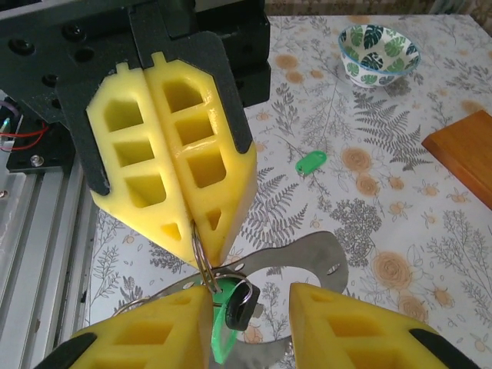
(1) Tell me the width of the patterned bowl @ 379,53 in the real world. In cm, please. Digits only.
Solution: 12.2
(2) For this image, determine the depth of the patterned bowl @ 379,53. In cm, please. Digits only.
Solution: 49.2
